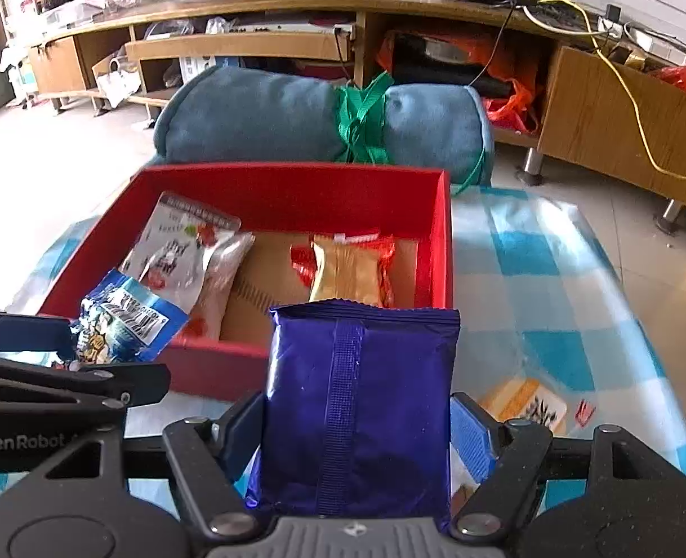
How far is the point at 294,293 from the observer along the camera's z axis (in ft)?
1.079

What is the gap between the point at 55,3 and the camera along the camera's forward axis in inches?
44.80

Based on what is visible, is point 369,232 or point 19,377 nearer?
point 19,377

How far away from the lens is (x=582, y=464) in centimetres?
7.5

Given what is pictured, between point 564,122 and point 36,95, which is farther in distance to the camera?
point 36,95

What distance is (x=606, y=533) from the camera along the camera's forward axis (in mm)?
45

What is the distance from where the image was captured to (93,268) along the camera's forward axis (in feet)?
0.993

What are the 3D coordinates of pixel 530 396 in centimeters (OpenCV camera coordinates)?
(10.6, 6.6, 21.4)

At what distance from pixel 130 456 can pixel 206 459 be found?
0.020 m

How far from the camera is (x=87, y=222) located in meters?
0.414

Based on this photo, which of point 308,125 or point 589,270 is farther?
point 308,125

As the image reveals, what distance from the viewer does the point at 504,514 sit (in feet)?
0.183

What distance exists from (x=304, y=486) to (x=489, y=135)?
39.2 centimetres

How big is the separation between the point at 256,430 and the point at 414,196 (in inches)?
10.19

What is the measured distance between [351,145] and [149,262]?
0.219 meters

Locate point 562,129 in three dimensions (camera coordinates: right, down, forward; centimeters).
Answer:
(42.7, -30.0, 70.9)

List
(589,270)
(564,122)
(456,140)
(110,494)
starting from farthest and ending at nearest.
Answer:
(564,122)
(456,140)
(589,270)
(110,494)

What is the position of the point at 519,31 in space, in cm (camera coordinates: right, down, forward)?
(39.0, -56.6, 77.0)

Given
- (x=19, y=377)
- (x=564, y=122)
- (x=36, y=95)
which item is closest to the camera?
(x=19, y=377)

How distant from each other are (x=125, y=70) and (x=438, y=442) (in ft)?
4.672

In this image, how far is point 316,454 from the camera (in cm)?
12.5

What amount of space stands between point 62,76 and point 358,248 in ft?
5.404

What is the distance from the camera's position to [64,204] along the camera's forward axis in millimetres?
951
